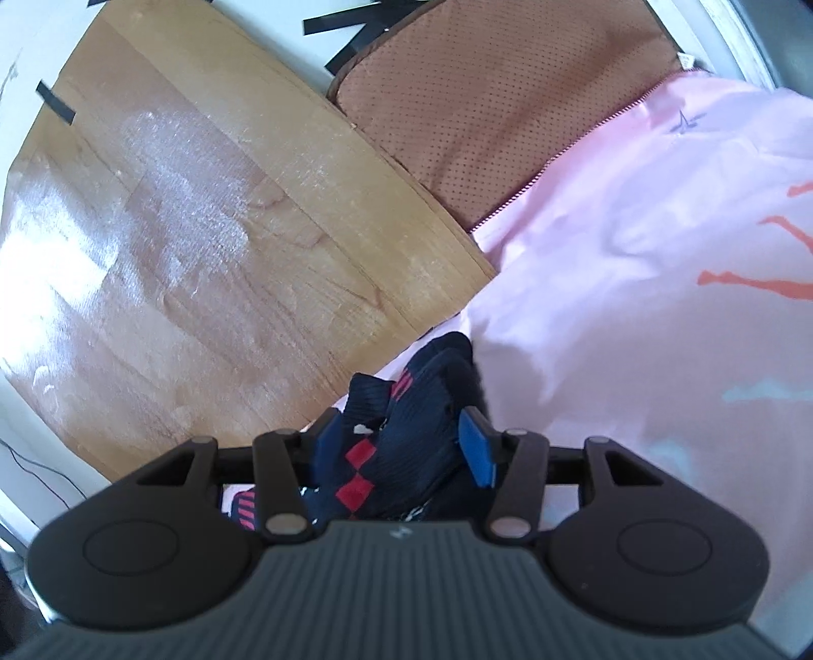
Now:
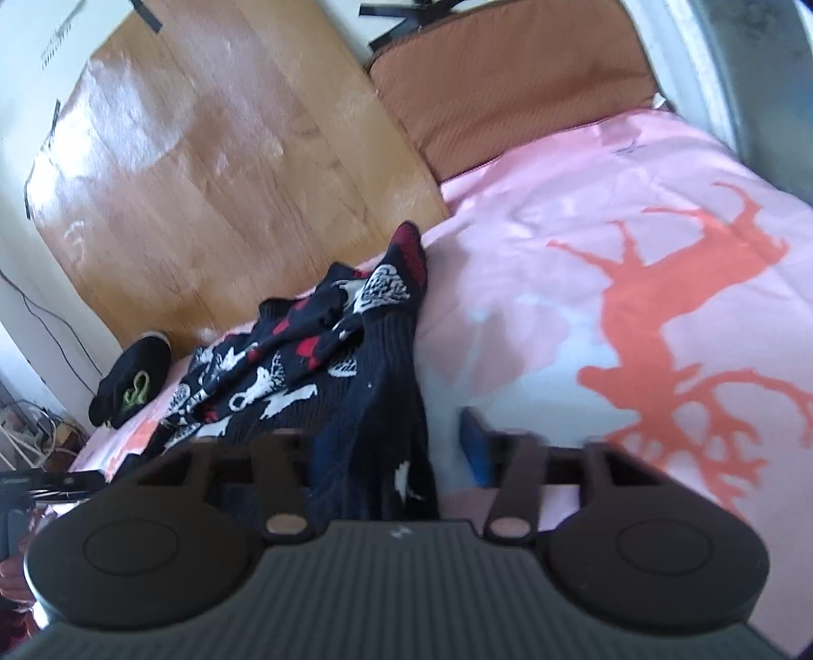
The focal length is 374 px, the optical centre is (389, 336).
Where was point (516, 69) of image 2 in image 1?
[523, 56]
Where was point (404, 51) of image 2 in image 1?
[376, 62]
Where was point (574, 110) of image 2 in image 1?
[605, 93]
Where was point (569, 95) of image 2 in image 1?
[593, 76]
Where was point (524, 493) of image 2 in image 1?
on the gripper
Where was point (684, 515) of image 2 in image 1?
on the gripper
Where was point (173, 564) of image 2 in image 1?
on the gripper
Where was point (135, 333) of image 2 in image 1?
hidden
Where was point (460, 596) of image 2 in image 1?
on the gripper
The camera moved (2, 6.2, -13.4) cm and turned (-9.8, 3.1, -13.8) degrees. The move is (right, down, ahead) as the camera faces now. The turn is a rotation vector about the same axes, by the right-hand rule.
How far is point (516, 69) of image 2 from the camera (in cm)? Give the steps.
Same point in image 1: (523, 56)
Lens distortion: too large to triangulate
Depth by eye: about 35.9 cm
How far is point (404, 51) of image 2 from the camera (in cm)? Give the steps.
Same point in image 1: (376, 62)
Lens distortion: too large to triangulate
Depth by eye: about 36.3 cm
